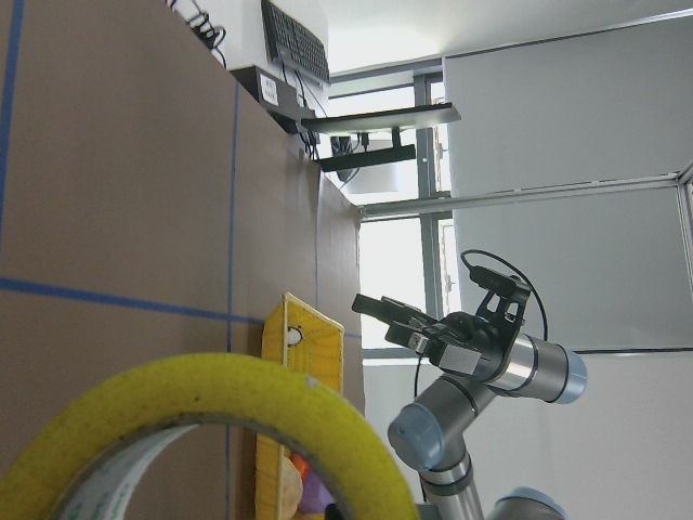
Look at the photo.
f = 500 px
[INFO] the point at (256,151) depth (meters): 0.921
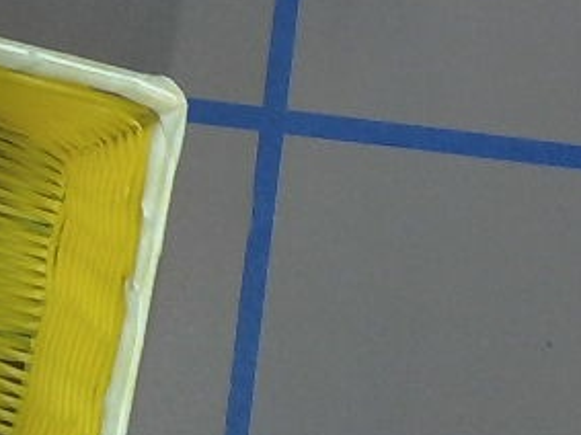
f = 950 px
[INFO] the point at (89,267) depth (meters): 0.335
